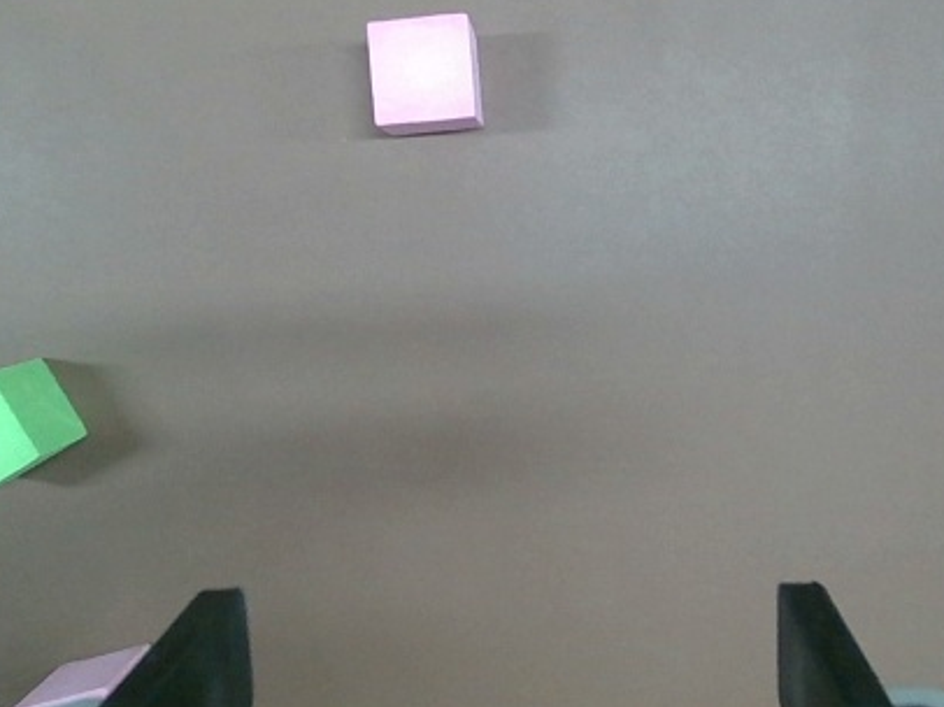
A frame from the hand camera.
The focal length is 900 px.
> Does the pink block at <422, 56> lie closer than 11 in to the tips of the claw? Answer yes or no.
No.
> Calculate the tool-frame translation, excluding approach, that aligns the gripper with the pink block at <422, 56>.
3.0 in to the left, 5.6 in up.
